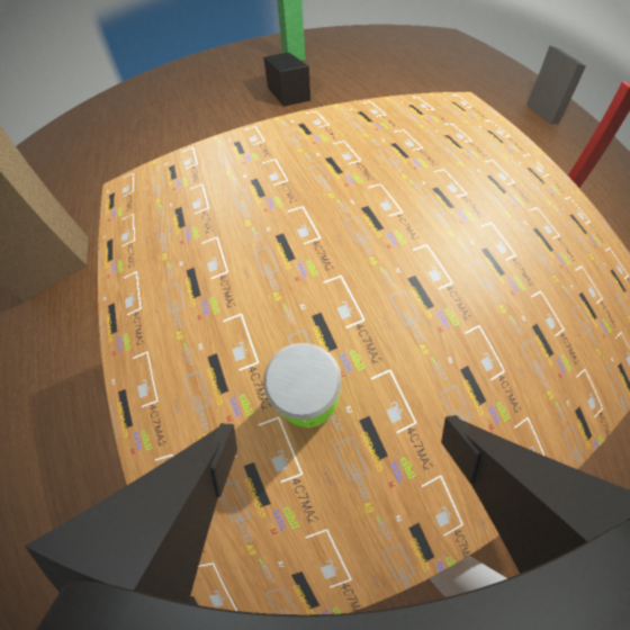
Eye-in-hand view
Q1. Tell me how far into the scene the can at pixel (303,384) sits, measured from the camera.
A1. about 284mm

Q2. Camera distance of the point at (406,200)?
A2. about 522mm

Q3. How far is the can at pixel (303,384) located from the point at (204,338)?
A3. about 204mm

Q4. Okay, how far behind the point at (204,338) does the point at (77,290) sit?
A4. about 958mm

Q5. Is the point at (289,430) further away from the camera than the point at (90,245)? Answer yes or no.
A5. no

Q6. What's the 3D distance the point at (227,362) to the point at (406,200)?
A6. about 404mm

